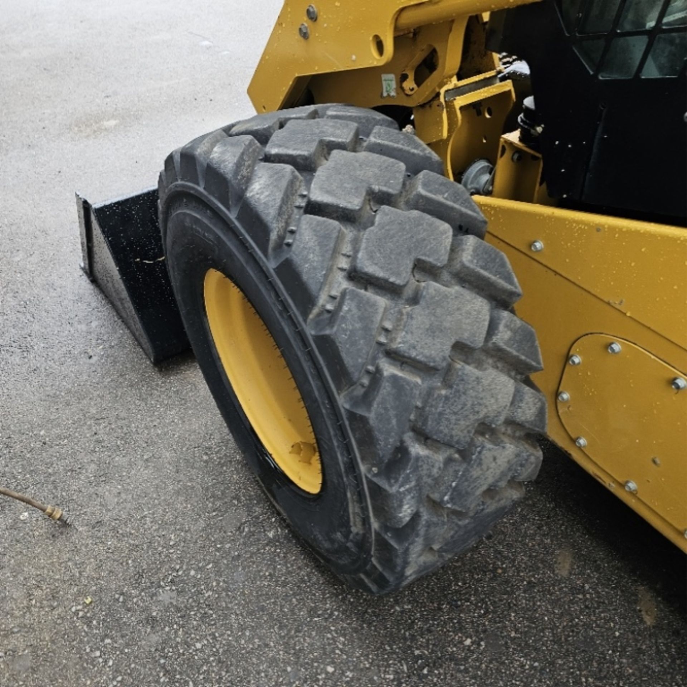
Operator: Please determine how far apart the tire sidewall at pixel (256, 281) and the large black tire at pixel (363, 328) are. Give it in m.
Robot: around 0.21 meters
Operator: Estimate depth: the tire sidewall at pixel (256, 281). Give it in m.
Robot: around 1.56 meters
Operator: In this picture, how far from the camera is the deep tread lug at pixel (350, 334)? Give it in m.
Robot: around 1.45 meters
Operator: Given 2 meters, is the large black tire at pixel (363, 328) nearer the camera than that? Answer yes or no.
Robot: yes
